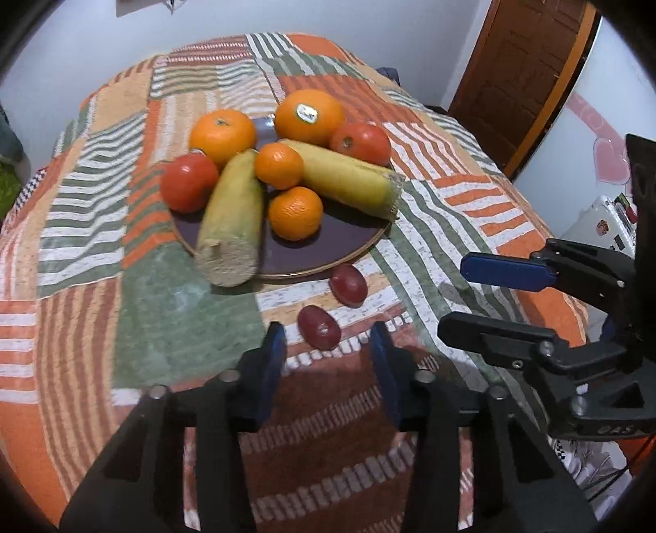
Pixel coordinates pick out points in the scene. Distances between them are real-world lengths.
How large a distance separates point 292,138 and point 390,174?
9.8cm

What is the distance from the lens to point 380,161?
0.621 ft

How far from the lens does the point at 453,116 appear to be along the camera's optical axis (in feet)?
5.557

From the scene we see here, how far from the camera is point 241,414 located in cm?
6.3

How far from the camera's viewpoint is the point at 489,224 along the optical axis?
0.212 meters

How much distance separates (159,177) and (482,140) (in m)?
2.153

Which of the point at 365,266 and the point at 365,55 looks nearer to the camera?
the point at 365,266

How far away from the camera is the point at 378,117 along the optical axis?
283 millimetres

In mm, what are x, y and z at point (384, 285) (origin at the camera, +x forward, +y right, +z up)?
(163, 36, -14)

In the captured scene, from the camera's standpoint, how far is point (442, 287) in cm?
16.4

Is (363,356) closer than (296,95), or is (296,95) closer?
(363,356)

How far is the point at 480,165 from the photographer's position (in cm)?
28.6

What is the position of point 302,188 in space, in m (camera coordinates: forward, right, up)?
(0.166, -0.018, 0.052)

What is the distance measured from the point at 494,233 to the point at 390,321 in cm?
14.7

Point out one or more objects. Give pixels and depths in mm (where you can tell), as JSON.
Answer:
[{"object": "dark plate", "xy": [327, 264], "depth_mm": 158}, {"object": "brown door", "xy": [525, 74]}]

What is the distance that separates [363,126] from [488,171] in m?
0.228

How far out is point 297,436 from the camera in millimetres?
108

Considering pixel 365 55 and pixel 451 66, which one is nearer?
pixel 365 55
